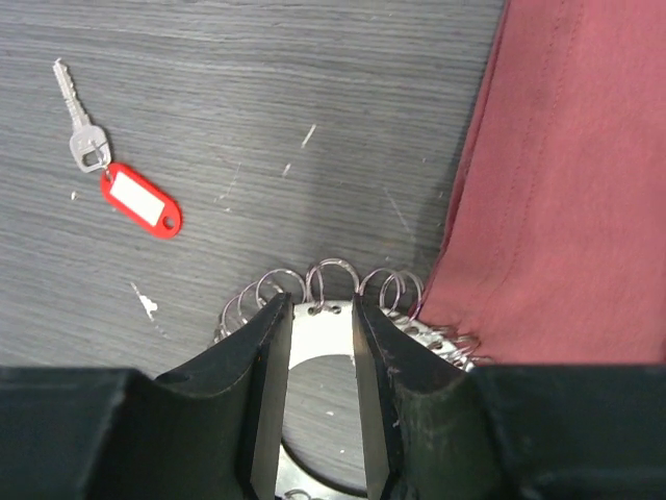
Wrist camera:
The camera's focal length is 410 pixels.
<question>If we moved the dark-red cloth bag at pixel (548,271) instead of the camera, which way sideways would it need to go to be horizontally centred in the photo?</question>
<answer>left</answer>
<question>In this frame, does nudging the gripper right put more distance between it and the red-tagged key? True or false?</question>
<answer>True</answer>
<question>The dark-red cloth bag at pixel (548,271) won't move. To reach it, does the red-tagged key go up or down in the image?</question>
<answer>down</answer>
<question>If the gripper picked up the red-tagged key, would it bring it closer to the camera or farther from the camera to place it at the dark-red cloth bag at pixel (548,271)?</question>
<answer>closer</answer>
